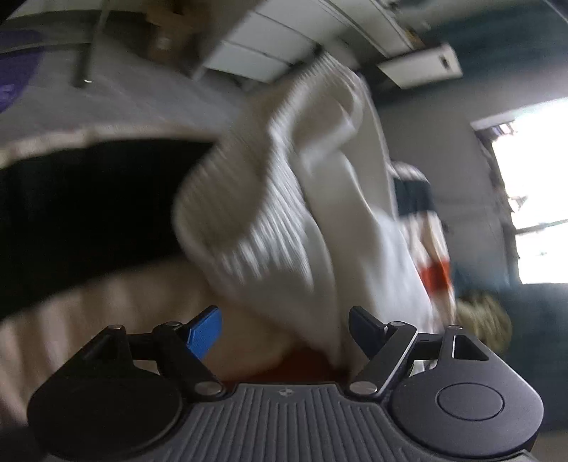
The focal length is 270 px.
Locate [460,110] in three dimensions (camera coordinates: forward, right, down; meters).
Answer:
(1.255, 1.119, -0.893)

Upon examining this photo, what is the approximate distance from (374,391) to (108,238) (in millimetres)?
178

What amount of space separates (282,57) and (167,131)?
40.19 inches

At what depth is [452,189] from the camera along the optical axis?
1411 millimetres

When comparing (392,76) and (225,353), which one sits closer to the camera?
(225,353)

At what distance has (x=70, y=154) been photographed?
0.420 ft

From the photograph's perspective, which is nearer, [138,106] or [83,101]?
[83,101]

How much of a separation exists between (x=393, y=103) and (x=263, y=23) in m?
1.170

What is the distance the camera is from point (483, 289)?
1.295 meters

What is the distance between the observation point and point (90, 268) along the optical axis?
5.54 inches

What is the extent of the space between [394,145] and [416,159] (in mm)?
173

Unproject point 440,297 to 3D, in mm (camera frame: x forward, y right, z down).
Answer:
(577, 386, 122)

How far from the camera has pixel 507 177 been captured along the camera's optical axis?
4.061ft

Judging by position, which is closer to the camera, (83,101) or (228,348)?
(228,348)

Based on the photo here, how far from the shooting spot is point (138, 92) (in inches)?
28.75

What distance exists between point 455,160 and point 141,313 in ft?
5.870

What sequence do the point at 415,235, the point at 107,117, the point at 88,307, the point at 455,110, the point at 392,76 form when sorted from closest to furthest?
1. the point at 88,307
2. the point at 415,235
3. the point at 107,117
4. the point at 392,76
5. the point at 455,110

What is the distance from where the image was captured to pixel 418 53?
0.733m

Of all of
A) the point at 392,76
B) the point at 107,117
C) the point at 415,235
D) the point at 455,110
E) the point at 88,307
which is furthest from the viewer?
the point at 455,110

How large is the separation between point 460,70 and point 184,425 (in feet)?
4.722

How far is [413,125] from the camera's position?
147.1 centimetres

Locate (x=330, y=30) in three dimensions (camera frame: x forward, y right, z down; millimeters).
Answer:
(767, 174, -859)

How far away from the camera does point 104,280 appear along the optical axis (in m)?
0.147
